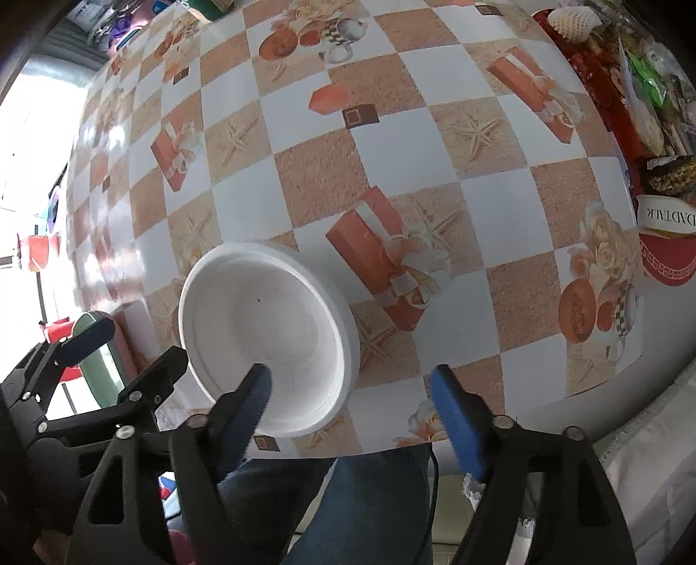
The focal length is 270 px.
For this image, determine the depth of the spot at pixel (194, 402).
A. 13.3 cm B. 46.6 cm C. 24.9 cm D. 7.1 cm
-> C
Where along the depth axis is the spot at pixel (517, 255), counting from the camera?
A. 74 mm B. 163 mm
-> B
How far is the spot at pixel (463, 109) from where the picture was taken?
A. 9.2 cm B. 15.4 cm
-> B
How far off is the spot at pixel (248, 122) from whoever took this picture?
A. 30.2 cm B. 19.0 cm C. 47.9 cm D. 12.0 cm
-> B
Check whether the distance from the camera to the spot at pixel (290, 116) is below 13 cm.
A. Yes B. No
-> B
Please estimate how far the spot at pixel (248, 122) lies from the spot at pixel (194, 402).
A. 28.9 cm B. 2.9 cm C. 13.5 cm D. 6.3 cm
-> A
